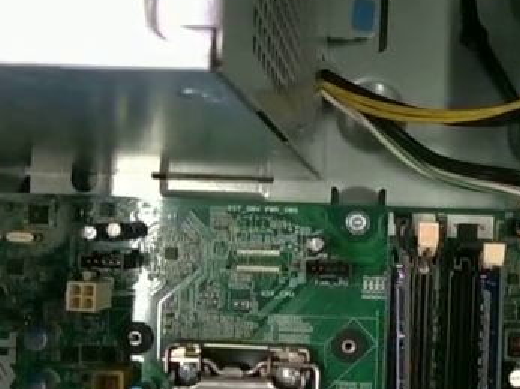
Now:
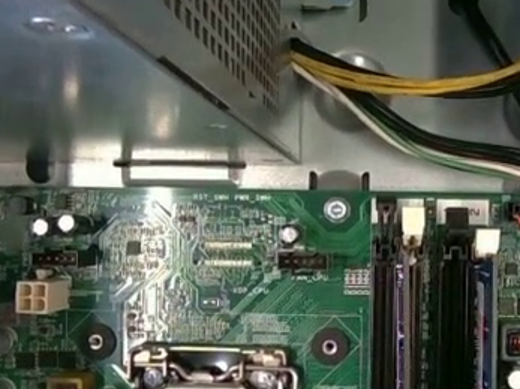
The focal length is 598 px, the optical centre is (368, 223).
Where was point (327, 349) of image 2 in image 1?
[346, 348]
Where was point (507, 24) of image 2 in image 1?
[512, 58]
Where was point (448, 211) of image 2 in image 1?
[459, 227]
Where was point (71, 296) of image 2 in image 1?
[113, 296]
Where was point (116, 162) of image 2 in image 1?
[154, 174]
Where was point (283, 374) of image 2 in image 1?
[307, 370]
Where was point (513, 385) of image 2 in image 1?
[513, 382]
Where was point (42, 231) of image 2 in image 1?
[91, 236]
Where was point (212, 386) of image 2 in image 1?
[241, 380]
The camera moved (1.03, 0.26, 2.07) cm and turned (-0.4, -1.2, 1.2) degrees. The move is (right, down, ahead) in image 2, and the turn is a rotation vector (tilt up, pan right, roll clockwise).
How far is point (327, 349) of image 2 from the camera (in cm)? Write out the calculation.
Same point in image 1: (346, 348)
Lens distortion: small
With the camera's turn undone = (346, 348) rotated by (0.4, 1.2, -1.2) degrees = (361, 344)
Disparity in x = 361 − 327 = 34 px
Pixels from centre = 361 − 368 = -7 px
Depth = (focal length × move right − pixels from centre × move ahead) / disparity = (598 × 1.03 − (-7) × 2.07) / 34 = (615.94 − (-14.49)) / 34 = 630.43 / 34 = 18.5 cm
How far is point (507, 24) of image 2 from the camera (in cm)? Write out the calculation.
Same point in image 1: (512, 58)
Lens distortion: small
With the camera's turn undone = (512, 58) rotated by (0.4, 1.2, -1.2) degrees = (522, 49)
Disparity in y = 49 − 24 = 25 px
Pixels from centre = 49 − 223 = -174 px
Depth = (focal length × move down − pixels from centre × move ahead) / disparity = (598 × 0.26 − (-174) × 2.07) / 25 = (155.48 − (-360.18)) / 25 = 515.66 / 25 = 20.6 cm
